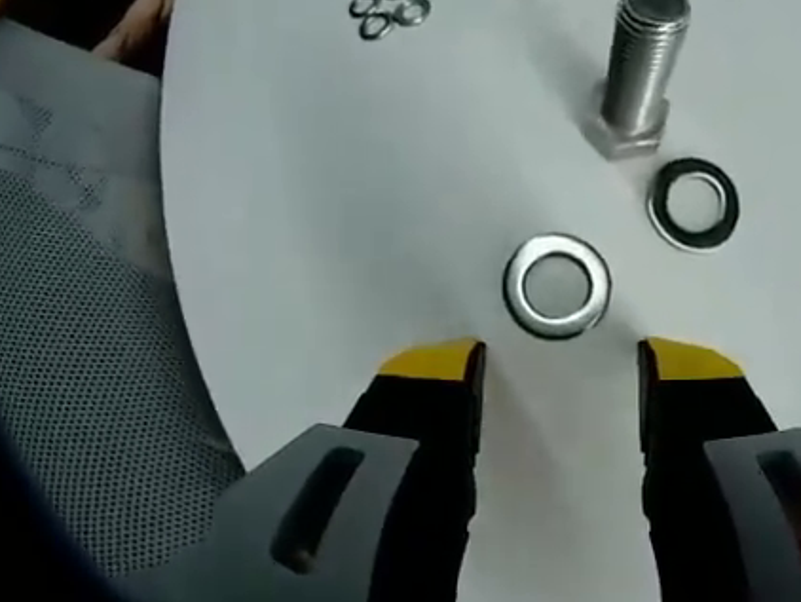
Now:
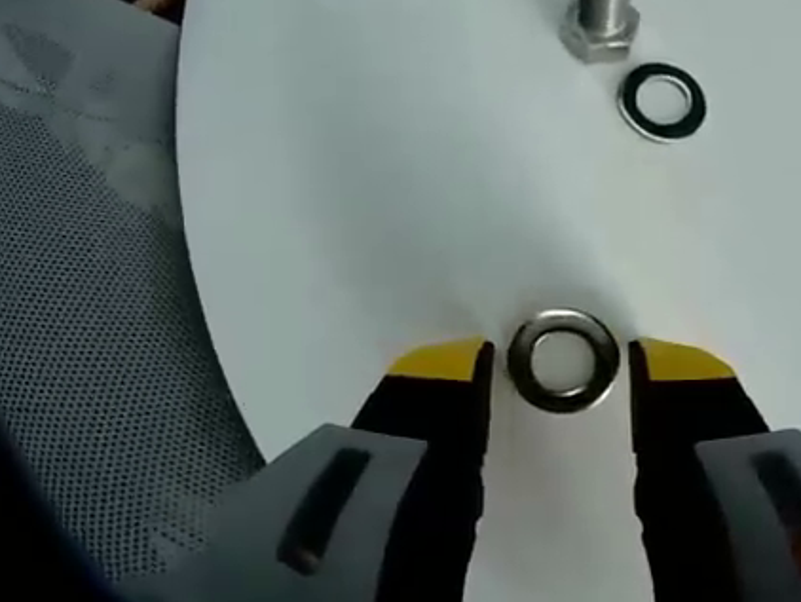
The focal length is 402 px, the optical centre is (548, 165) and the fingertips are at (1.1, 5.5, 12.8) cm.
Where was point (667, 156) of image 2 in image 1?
[700, 261]
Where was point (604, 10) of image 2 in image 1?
[635, 109]
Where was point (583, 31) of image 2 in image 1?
[608, 126]
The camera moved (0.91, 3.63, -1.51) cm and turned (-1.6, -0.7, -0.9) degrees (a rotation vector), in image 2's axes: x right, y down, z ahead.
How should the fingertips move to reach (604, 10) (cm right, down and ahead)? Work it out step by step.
Same point in image 1: (635, 109)
Lens distortion: too large to triangulate
Depth by eye ≈ 14.1 cm
Right of the camera ≈ 2.1 cm
Down from the camera ≈ -5.8 cm
Offset = (right, down, depth) - fingertips = (2.1, -5.8, 14.1) - (1.1, 5.5, 12.8) = (1.0, -11.3, 1.3) cm
If I closed now, would that point be between the fingertips? no
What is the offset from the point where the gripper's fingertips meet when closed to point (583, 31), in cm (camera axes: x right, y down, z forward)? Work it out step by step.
Same point in image 1: (608, 126)
Lens distortion: small
With the camera's turn undone = (608, 126) rotated by (1.6, 0.7, 0.9) degrees = (614, 116)
Disparity in y = 116 - 31 = 85 px
Pixels from centre = 116 - 165 = -49 px
Depth = (focal length · move down - pixels from centre · move ahead) / disparity = (402 · 3.63 - (-49) · (-1.51)) / 85 = (1459.26 - 73.99) / 85 = 1385.27 / 85 = 16.3 cm
Right of the camera ≈ 1.5 cm
Down from the camera ≈ -5.7 cm
Offset = (right, down, depth) - fingertips = (1.5, -5.7, 16.3) - (1.1, 5.5, 12.8) = (0.4, -11.2, 3.5) cm
If I closed now, would that point be between the fingertips? no
